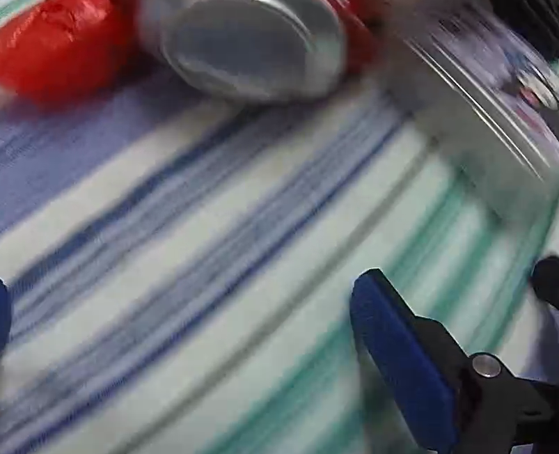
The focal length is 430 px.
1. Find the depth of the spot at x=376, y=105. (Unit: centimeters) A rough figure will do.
16
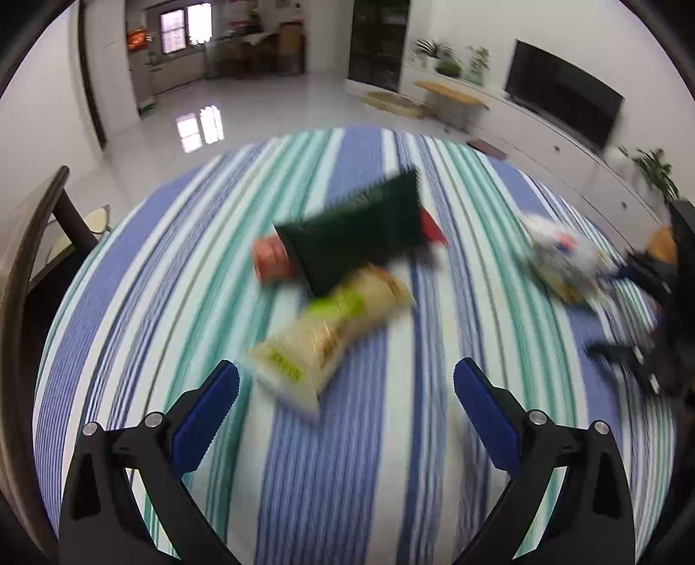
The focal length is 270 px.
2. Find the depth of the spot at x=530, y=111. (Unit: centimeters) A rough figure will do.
128
